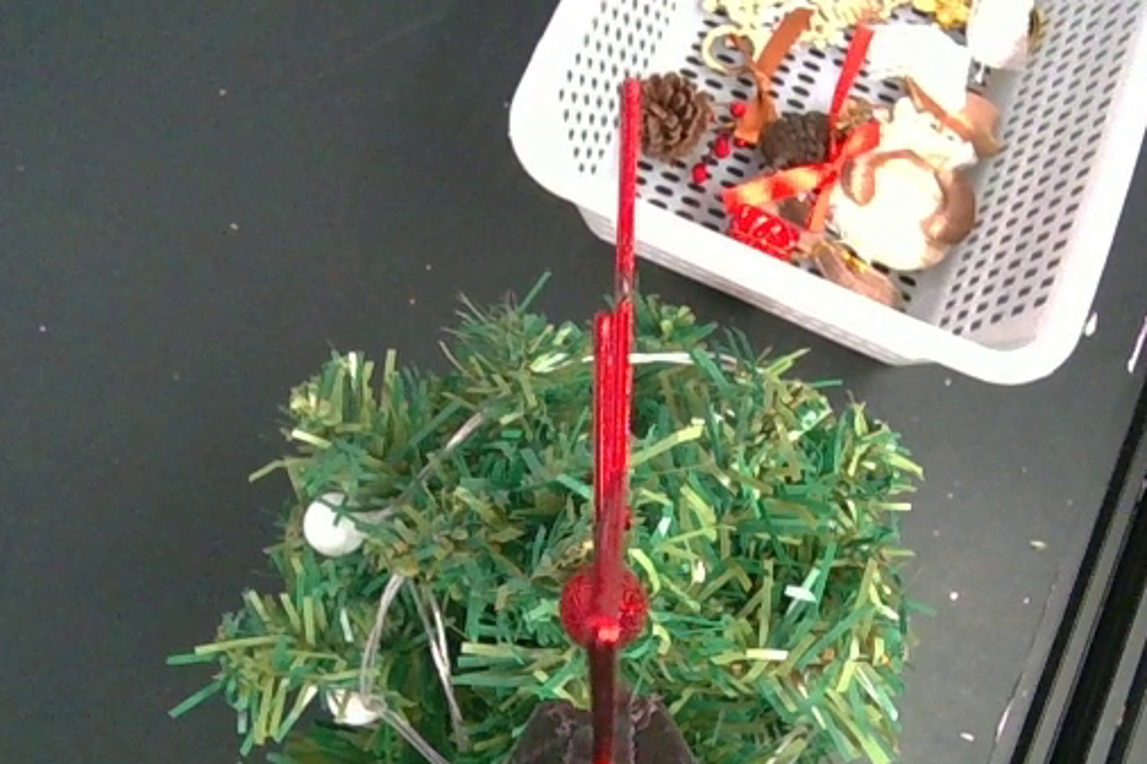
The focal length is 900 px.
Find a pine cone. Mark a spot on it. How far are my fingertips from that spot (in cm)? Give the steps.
Where the fingertips would meet: at (607, 744), depth ≈ 9.6 cm
Pine cone: at (676, 107), depth ≈ 46.4 cm
Ahead = object depth - fingertip depth = 46.4 - 9.6 = 36.8 cm
Right of the fingertips ≈ 3.8 cm
Down from the fingertips ≈ -20.5 cm
Total distance = √(ahead² + right² + down²) = √(36.8² + 3.8² + (-20.5)²) = 42.3 cm
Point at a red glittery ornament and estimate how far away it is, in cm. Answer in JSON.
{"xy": [585, 622], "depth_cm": 9.8}
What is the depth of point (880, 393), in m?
0.48
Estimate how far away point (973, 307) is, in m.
0.45
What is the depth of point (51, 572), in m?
0.42
